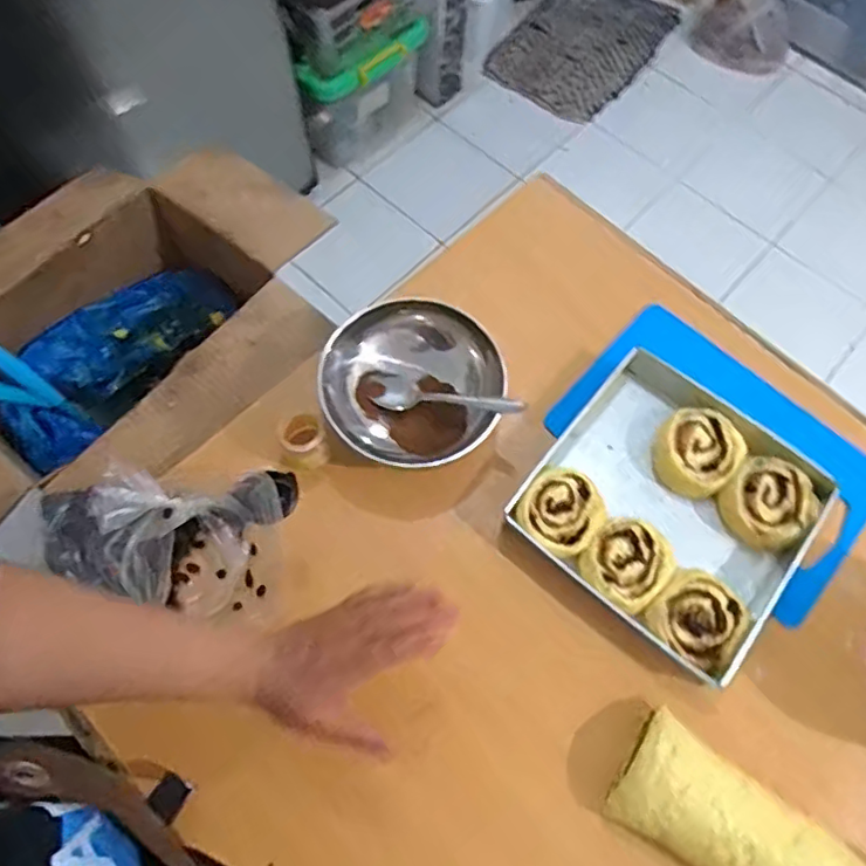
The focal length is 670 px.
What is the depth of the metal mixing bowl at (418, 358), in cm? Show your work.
Endpoints: (317, 384), (507, 384)
Physical span: about 18.5 cm
Span in pixels = 507 - 317 = 190 px
Depth = focal length * physical span / span in pixels = 670 * 18.5 / 190 = 65.2 cm
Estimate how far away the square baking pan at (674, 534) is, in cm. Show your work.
Endpoints: (557, 438), (777, 605)
Physical span: about 26.4 cm
Span in pixels = sqrt((777 - 557)^2 + (605 - 438)^2) = 276 px
Depth = focal length * physical span / span in pixels = 670 * 26.4 / 276 = 64.1 cm
